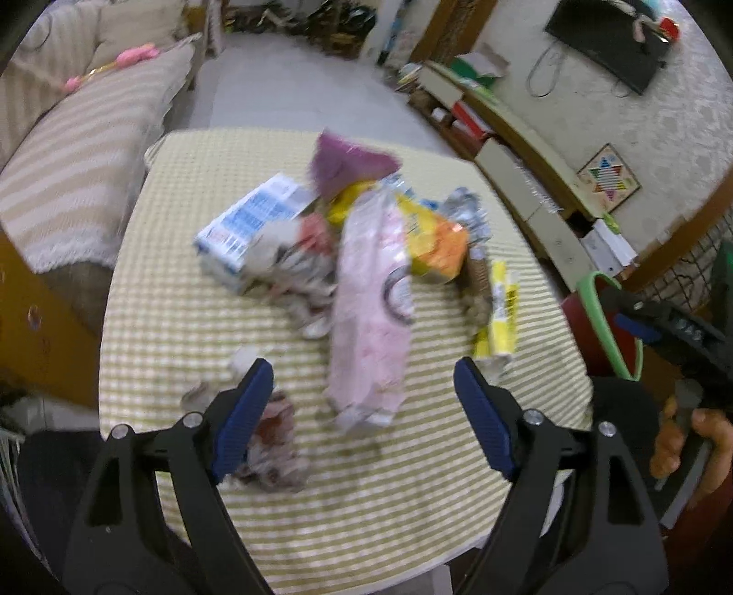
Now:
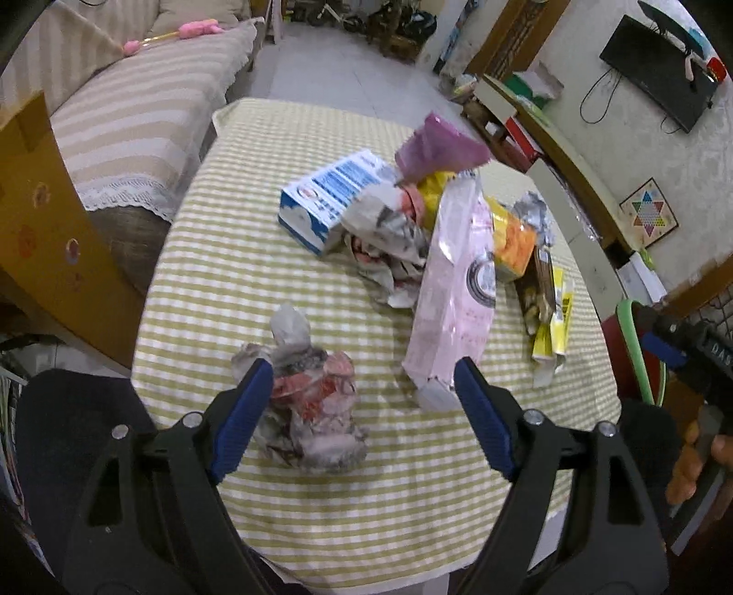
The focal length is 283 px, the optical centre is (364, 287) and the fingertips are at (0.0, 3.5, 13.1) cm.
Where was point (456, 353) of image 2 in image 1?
[375, 375]
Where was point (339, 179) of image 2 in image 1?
[250, 212]
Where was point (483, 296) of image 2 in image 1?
[397, 315]
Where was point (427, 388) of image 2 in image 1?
[343, 415]
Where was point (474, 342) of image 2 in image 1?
[395, 360]
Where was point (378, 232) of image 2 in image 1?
[276, 272]
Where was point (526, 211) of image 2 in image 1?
[457, 207]
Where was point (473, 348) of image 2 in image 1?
[394, 367]
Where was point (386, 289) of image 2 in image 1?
[302, 320]
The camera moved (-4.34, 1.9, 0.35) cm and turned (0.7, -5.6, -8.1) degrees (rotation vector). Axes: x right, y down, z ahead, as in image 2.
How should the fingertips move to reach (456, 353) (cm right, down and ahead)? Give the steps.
In image 1: (375, 375)
Lens distortion: too large to triangulate
Depth by eye ≈ 16.7 cm
Right of the camera ≈ 5.7 cm
Down from the camera ≈ 4.1 cm
From the fingertips = (right, down, depth) − fingertips = (5.7, 4.1, 16.7) − (0.0, 3.5, 13.1) = (5.7, 0.6, 3.6) cm
If I closed now, would that point be between the fingertips? no
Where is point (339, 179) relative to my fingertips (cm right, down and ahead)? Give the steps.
In image 1: (250, 212)
Lens distortion: too large to triangulate
Depth by eye ≈ 21.9 cm
Right of the camera ≈ -2.1 cm
Down from the camera ≈ -8.8 cm
From the fingertips = (right, down, depth) − fingertips = (-2.1, -8.8, 21.9) − (0.0, 3.5, 13.1) = (-2.1, -12.3, 8.8) cm
If I closed now, would that point be between the fingertips? no
